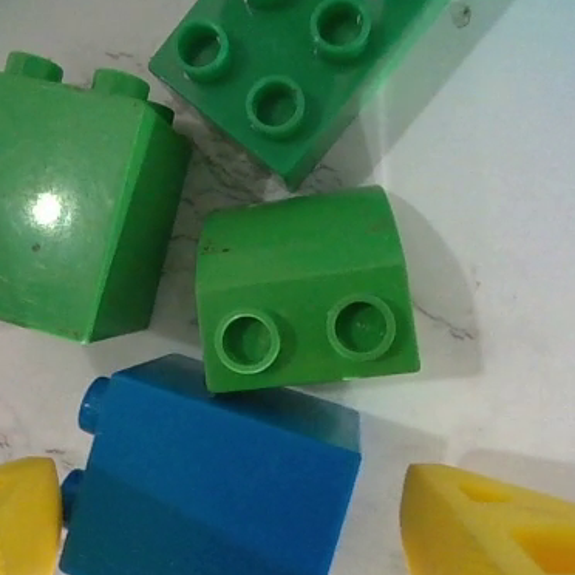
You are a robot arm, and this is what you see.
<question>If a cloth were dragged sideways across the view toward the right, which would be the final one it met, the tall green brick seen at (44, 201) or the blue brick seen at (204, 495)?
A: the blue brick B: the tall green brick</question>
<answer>A</answer>
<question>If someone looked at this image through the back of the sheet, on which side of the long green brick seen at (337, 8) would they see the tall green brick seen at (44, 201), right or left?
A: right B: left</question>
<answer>A</answer>
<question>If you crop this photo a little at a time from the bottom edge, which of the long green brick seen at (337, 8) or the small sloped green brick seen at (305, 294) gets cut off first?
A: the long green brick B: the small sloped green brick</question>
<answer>B</answer>
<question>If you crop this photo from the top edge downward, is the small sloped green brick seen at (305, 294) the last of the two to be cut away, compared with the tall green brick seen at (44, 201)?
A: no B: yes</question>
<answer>B</answer>
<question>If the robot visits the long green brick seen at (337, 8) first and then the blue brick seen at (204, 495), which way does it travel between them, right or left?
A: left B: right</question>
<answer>A</answer>
